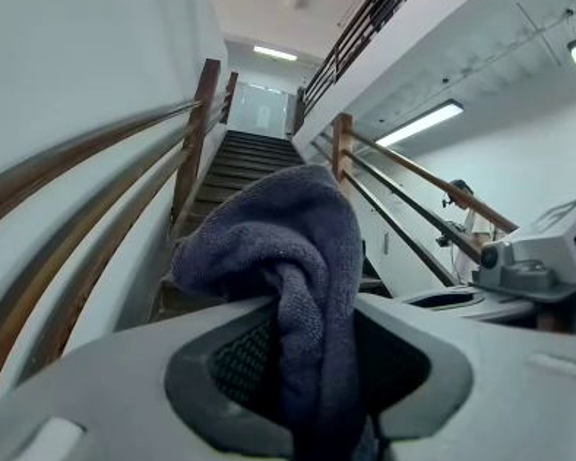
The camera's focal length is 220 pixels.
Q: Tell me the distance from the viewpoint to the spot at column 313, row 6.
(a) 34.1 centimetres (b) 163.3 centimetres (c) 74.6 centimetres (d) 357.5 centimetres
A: d
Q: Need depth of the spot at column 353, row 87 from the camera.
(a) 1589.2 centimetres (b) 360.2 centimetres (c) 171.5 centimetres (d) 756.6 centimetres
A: c
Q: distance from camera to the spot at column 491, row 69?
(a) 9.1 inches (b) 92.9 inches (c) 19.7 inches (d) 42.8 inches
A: d
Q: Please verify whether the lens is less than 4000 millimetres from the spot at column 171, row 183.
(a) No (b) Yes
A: b
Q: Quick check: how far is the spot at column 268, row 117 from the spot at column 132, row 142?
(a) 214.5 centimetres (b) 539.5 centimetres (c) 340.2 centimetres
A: b
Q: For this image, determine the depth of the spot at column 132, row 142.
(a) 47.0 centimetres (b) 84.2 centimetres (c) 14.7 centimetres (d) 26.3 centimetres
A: b
